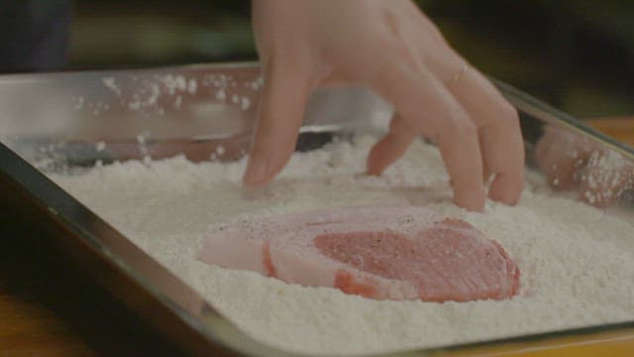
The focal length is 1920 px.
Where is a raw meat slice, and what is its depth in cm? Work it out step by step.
Pixel: (370, 254)
Opposite edges: (207, 239), (516, 266)
Size in pixels = √((516 - 207)² + (266 - 239)²) = 310 px
Real size ≈ 13.5 cm
Distance = focal length × real size / size in pixels = 1920 × 13.5 / 310 = 83.6 cm
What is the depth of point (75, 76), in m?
1.08
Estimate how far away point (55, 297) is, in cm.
84.9
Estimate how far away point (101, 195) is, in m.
0.97
